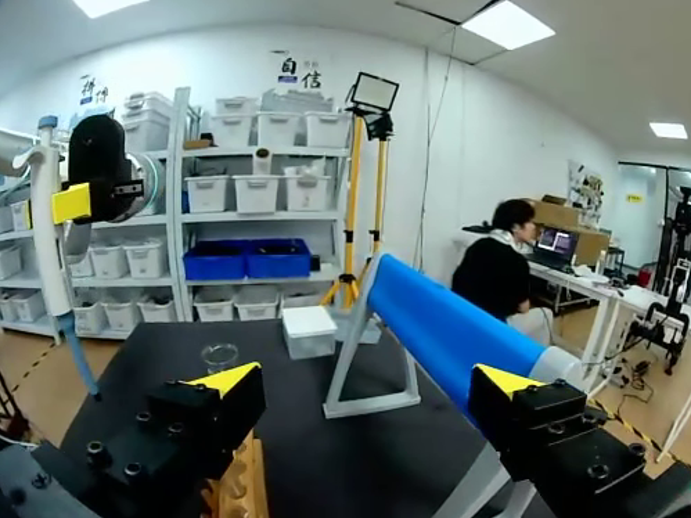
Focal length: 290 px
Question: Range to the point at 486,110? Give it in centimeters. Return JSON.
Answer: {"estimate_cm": 257.1}

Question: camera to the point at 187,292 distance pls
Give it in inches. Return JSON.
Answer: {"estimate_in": 69.7}

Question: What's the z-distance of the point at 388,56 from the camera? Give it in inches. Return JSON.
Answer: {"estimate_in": 87.1}

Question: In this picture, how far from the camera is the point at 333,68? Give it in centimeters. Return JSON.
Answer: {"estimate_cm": 213.8}

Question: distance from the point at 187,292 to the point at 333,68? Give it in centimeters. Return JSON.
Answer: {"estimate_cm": 211.7}

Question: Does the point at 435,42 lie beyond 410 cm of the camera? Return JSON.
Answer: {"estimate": false}

